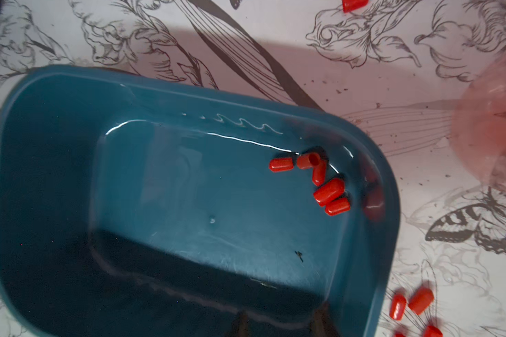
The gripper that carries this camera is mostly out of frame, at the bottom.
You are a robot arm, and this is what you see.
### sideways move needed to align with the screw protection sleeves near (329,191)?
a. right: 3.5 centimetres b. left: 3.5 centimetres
a.

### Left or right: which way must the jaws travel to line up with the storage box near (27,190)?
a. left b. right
a.

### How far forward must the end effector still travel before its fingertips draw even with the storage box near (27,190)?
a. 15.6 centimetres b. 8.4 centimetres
b.

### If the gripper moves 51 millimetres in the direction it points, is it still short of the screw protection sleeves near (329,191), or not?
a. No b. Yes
b.

